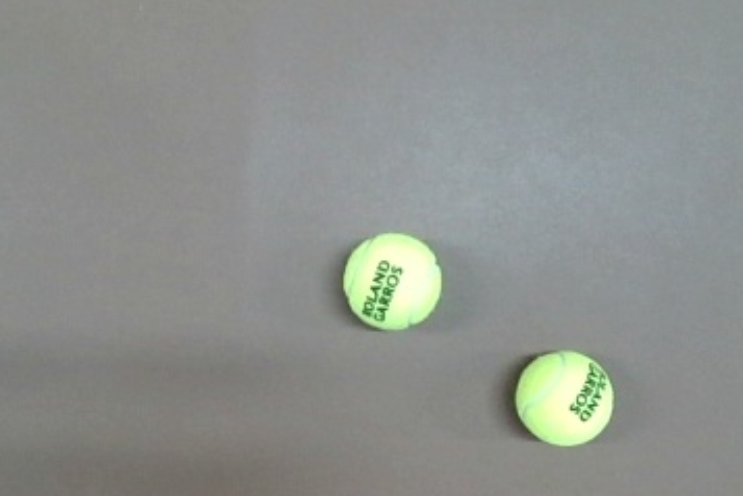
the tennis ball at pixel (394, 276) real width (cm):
6.6
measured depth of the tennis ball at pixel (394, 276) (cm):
54.2
